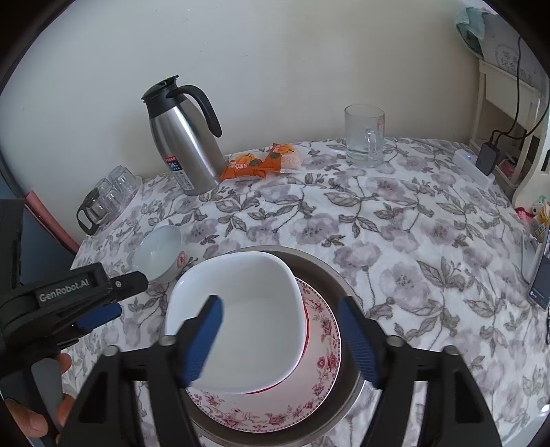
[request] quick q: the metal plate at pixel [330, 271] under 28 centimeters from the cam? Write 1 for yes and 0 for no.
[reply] 1
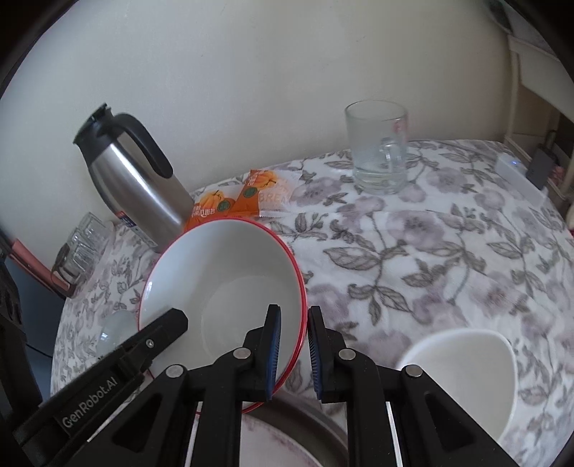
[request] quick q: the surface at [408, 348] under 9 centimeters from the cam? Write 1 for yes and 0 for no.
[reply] 0
